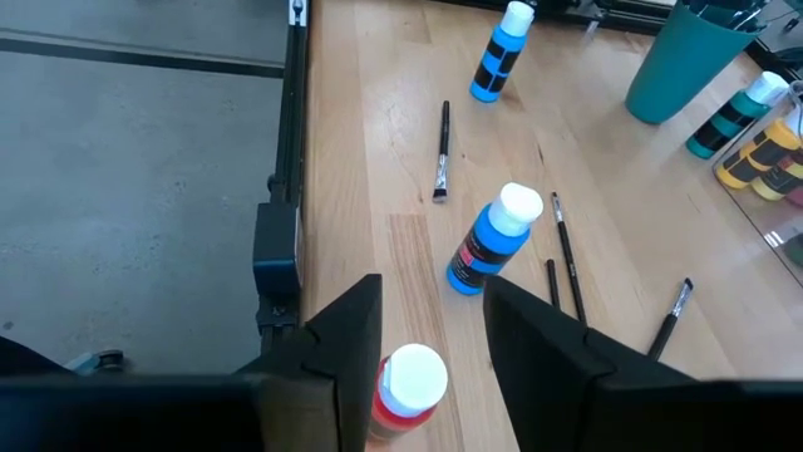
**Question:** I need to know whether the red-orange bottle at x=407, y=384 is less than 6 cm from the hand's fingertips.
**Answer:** no

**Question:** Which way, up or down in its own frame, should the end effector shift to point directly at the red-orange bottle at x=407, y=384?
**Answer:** down

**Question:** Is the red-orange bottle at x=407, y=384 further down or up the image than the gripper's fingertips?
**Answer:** down

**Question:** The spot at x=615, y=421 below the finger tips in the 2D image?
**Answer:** yes

